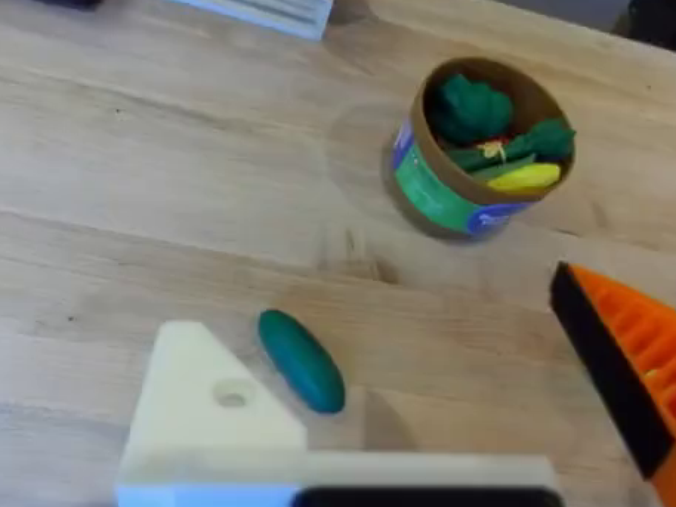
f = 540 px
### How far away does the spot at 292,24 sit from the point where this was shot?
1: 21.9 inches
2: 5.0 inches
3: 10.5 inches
1: 21.9 inches

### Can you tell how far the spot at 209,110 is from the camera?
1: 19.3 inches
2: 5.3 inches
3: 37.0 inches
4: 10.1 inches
1: 19.3 inches

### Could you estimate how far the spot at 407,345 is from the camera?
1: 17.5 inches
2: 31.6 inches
1: 17.5 inches

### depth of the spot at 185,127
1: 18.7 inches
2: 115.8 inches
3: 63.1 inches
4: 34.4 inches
1: 18.7 inches

